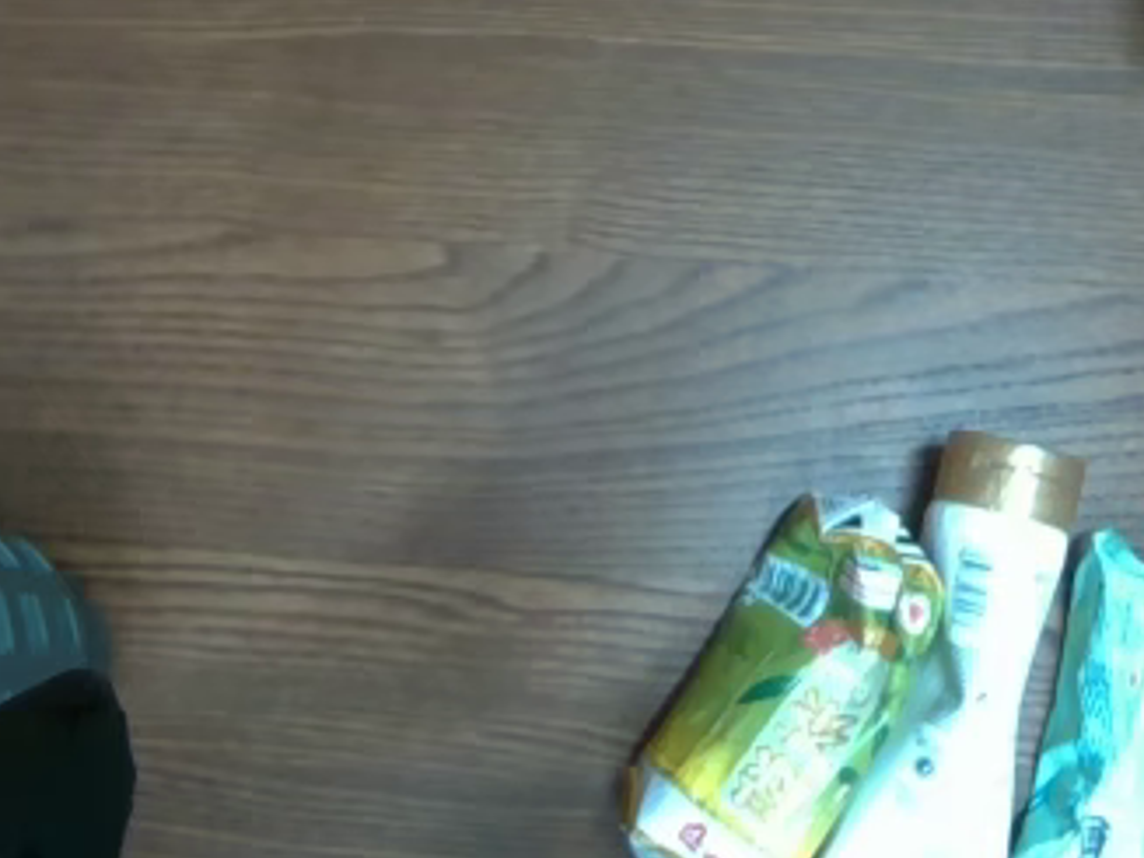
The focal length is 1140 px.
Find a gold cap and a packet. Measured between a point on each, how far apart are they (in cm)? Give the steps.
Gold cap: at (1016, 478), depth ≈ 37.5 cm
Packet: at (774, 730), depth ≈ 36.2 cm
Offset across the image ≈ 11.3 cm
Depth offset = 37.5 - 36.2 = 1.3 cm
Total distance = √(offset across the image² + depth offset²) = √(11.3² + 1.3²) = 11.4 cm
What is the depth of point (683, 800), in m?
0.357
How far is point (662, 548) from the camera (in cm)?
41.7
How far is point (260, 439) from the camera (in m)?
0.423
